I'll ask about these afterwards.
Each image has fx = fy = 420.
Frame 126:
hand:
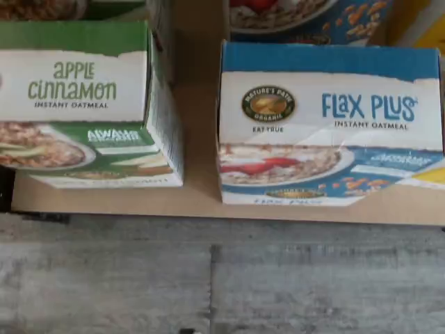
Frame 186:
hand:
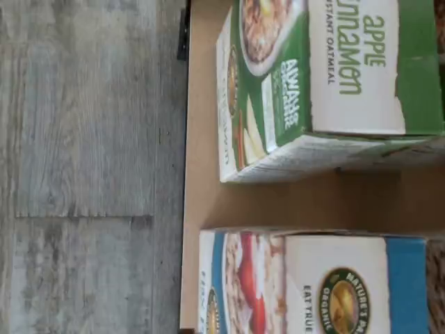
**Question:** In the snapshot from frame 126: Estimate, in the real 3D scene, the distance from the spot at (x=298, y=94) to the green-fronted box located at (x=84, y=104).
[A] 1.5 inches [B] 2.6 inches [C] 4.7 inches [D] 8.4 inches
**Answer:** [C] 4.7 inches

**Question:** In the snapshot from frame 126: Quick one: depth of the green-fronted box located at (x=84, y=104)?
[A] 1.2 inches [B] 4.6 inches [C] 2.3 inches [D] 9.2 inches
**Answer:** [D] 9.2 inches

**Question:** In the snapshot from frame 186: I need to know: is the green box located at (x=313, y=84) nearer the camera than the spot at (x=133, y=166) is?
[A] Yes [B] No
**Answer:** [A] Yes

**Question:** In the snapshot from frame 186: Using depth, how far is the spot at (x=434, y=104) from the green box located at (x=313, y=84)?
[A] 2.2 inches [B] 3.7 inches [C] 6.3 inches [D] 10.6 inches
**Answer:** [A] 2.2 inches

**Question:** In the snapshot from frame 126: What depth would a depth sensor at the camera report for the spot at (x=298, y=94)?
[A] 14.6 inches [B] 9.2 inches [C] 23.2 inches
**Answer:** [B] 9.2 inches

